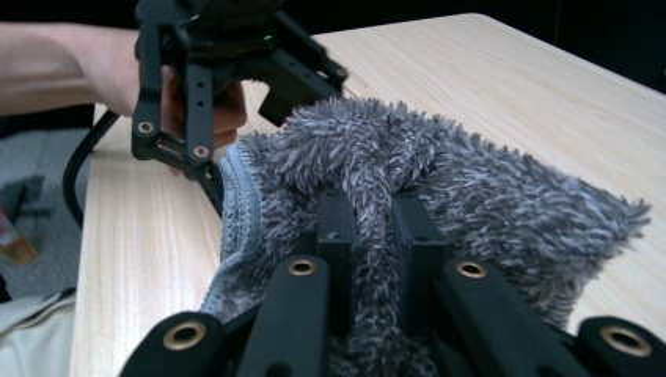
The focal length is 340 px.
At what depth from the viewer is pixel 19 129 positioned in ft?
3.613

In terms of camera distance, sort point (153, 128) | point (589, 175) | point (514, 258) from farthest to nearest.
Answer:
point (589, 175)
point (153, 128)
point (514, 258)

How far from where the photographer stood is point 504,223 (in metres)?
0.090

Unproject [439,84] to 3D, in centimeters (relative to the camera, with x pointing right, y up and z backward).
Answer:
(12.6, 12.4, -40.4)

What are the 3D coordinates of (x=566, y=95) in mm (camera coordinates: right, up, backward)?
(269, 108, -390)

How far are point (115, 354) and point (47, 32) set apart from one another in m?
0.199

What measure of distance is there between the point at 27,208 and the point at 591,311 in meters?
1.525

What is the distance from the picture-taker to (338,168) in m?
0.098

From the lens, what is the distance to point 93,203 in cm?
26.0

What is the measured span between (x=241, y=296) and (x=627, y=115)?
0.446 m

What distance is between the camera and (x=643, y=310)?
20.5cm

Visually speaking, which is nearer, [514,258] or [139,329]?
[514,258]

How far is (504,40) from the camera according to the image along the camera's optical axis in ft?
1.658

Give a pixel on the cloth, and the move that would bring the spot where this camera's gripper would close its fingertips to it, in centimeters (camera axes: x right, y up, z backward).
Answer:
(489, 189), offset (3.5, 0.6, 1.8)

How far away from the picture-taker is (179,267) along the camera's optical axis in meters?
0.221

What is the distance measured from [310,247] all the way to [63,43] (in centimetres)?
23.1

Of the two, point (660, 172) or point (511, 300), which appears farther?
point (660, 172)

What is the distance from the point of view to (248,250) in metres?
0.092
